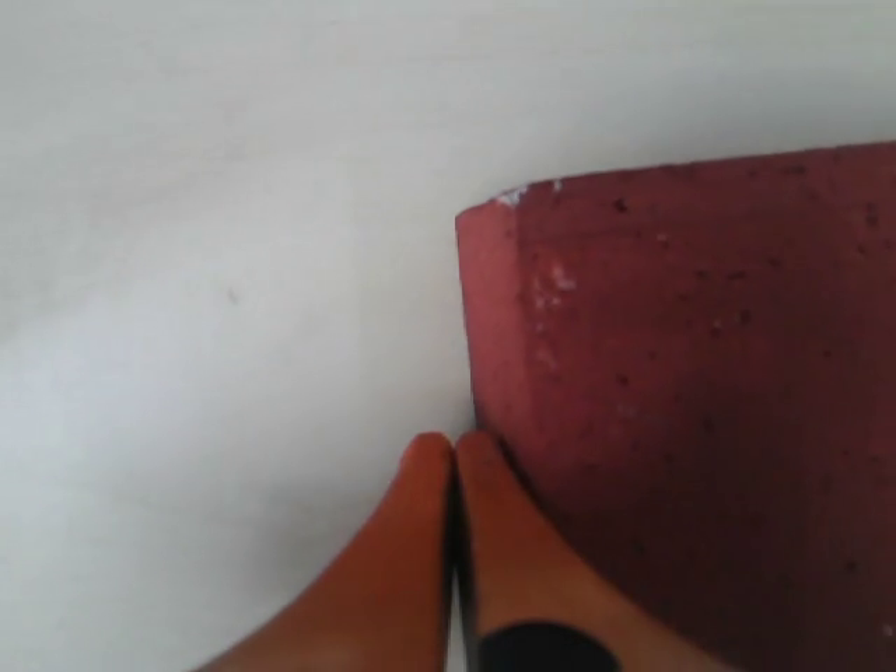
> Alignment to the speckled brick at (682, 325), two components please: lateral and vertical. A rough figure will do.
right by 3 centimetres, up by 3 centimetres
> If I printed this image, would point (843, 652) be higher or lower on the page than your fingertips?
lower
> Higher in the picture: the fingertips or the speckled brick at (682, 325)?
the speckled brick at (682, 325)
